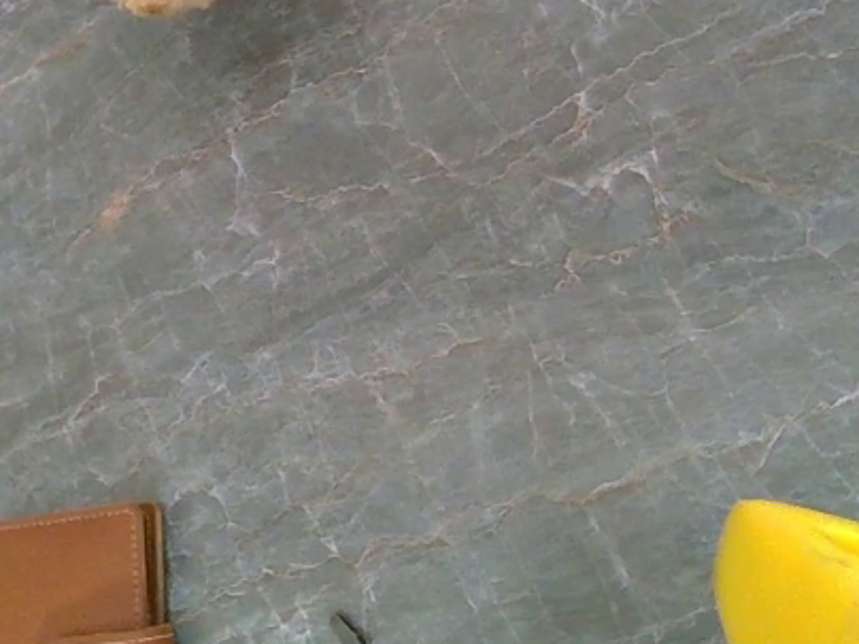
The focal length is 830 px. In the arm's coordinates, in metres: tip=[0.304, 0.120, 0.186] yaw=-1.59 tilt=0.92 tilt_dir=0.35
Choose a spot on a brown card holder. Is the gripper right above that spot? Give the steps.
Brown card holder: pixel (73, 640)
Where the gripper would land: (598, 554)
Offset right in the image ≈ -0.169 m
Offset up in the image ≈ -0.026 m
Image right, in the arm's axes = (cos(yaw), sin(yaw)) = (cos(-1.59), sin(-1.59)) = (-0.019, -1.000)
Image up, in the arm's axes = (-sin(yaw), cos(yaw)) = (1.000, -0.019)
Move = offset right × image right + offset up × image up = -0.169 × (-0.019, -1.000) + (-0.026) × (1.000, -0.019) = (-0.023, 0.169) m
Target = tip + move = (0.304, 0.120) + (-0.023, 0.169) = (0.281, 0.289) m
Length of the move = √((-0.023)² + 0.169²) = 0.171 m
Lined up (within 0.02 m)? 0.171 ≥ 0.02, so no
